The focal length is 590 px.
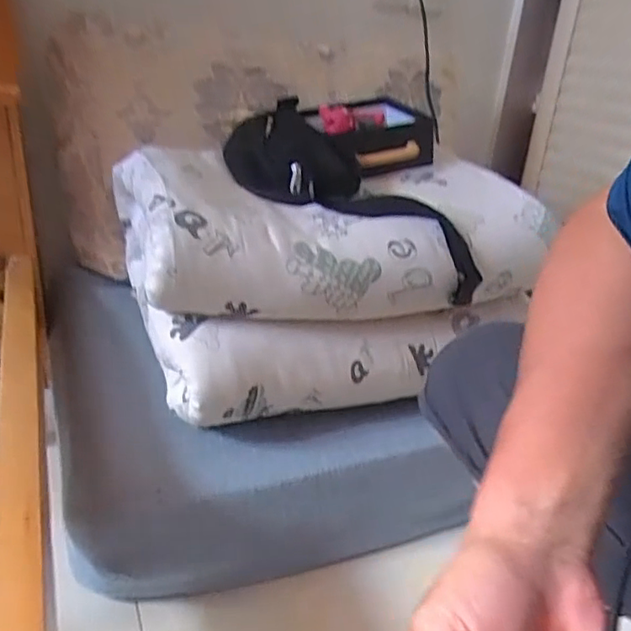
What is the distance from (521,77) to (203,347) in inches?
40.31

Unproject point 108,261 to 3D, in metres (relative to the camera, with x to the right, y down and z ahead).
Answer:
(-0.360, -0.095, 1.027)

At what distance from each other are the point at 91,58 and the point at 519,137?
93.5 cm

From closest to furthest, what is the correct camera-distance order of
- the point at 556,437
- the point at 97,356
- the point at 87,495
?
the point at 556,437 < the point at 87,495 < the point at 97,356

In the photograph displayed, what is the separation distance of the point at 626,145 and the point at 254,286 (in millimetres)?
1062

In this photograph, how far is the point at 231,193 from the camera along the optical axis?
772mm

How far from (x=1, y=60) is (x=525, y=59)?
3.355ft

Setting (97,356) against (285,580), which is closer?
(285,580)

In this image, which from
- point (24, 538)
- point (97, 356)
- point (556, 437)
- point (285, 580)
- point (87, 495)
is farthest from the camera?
point (97, 356)

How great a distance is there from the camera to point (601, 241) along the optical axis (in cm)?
36.3

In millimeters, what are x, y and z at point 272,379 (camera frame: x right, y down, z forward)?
(-50, 73, 680)

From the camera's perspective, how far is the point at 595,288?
13.68 inches

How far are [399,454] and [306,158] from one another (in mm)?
413

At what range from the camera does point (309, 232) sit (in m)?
0.705

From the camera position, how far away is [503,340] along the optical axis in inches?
22.04

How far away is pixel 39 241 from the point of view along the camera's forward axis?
1.027 meters

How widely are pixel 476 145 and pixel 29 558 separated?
1162 mm

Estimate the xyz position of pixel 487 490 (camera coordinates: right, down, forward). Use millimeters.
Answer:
(92, 94, 316)

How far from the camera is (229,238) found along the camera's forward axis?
642 millimetres

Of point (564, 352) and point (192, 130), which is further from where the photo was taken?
point (192, 130)

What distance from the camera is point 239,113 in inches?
39.86

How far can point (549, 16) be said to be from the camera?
1.259m

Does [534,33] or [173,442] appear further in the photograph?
[534,33]
